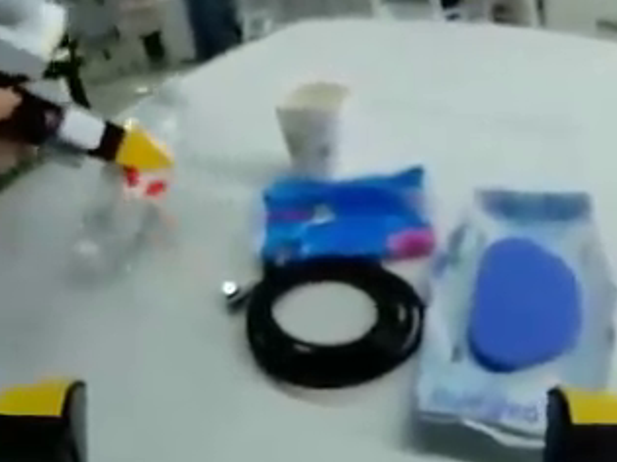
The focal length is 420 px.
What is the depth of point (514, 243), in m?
0.274
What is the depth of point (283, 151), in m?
0.465
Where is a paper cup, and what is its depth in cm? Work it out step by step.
Location: (308, 112)
Edge pixels: (278, 122), (340, 133)
Span in the image = sqrt((340 - 278)^2 + (133 - 122)^2) = 63 px
Actual span ≈ 5.7 cm
Depth = focal length * actual span / span in the image = 420 * 5.7 / 63 = 38.0 cm
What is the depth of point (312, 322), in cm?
26.4
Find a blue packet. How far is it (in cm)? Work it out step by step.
Location: (369, 216)
Edge pixels: (264, 225), (424, 211)
Span in the image = sqrt((424 - 264)^2 + (225 - 211)^2) = 161 px
Actual span ≈ 12.5 cm
Depth = focal length * actual span / span in the image = 420 * 12.5 / 161 = 32.6 cm
